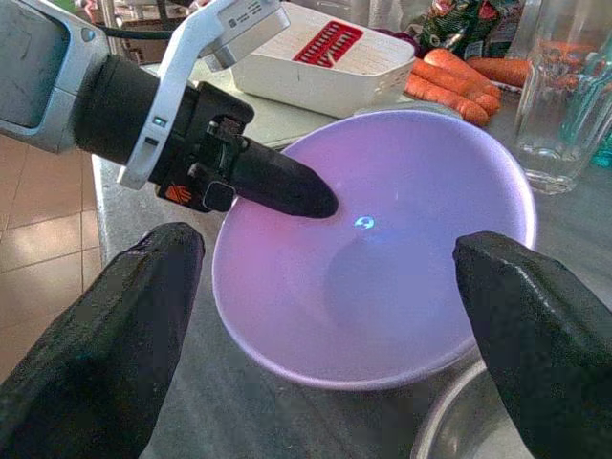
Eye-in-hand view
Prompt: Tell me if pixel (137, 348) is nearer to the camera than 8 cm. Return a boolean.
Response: True

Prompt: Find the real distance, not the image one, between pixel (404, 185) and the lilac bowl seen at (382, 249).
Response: 3 cm.

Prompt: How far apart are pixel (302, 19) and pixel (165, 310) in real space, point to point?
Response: 46 cm.

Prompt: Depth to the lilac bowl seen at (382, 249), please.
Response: 20 cm.

